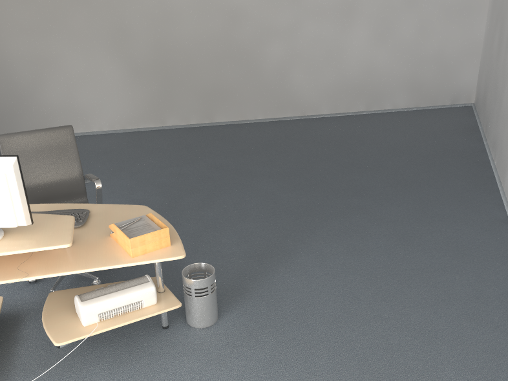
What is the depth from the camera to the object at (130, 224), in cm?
324.6
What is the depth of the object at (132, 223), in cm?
327.3
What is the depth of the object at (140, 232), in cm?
319.7
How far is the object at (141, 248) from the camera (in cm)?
322.2
